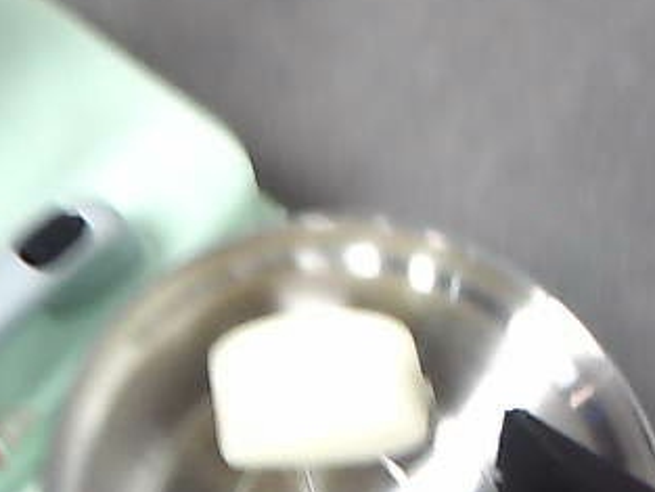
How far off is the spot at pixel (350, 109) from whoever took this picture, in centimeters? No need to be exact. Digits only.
47

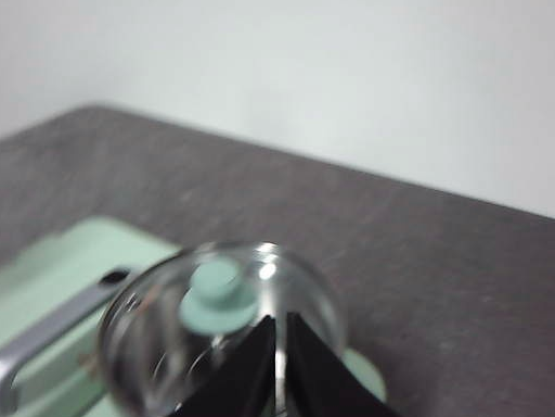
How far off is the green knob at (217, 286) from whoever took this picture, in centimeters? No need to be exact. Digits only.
29

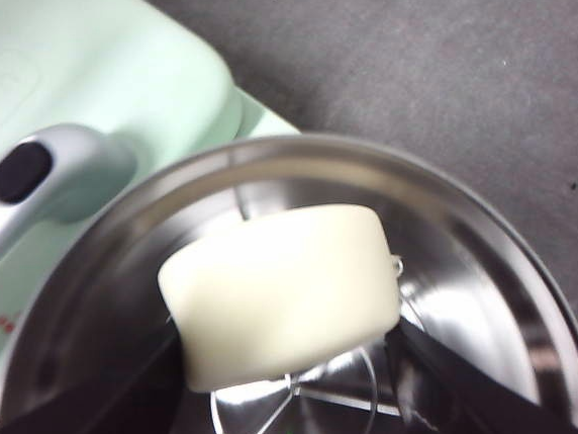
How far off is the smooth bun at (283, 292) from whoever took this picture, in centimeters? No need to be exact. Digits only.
9

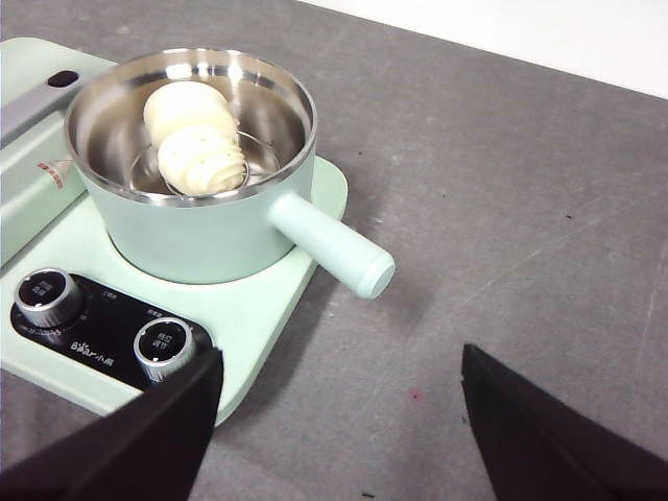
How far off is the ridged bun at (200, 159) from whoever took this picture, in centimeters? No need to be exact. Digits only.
31

